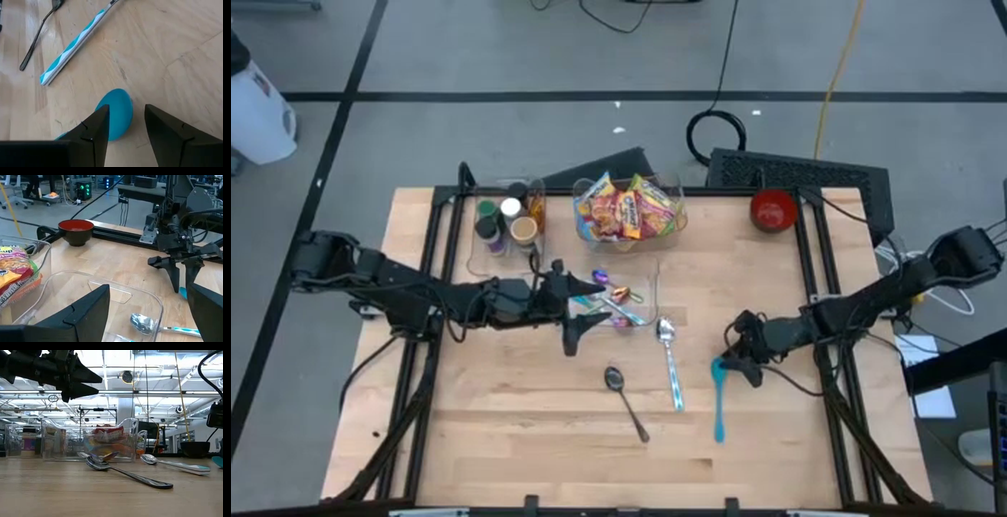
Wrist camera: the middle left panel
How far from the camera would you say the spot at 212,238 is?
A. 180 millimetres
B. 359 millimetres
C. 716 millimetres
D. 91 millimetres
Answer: C
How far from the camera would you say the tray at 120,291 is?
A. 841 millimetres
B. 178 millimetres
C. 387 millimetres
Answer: C
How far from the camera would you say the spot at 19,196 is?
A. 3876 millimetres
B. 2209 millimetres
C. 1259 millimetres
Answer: A
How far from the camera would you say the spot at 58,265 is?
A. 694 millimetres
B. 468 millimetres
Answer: B
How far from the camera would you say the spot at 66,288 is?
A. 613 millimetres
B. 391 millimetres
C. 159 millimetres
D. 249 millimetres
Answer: B
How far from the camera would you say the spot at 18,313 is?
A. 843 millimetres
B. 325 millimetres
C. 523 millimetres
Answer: B
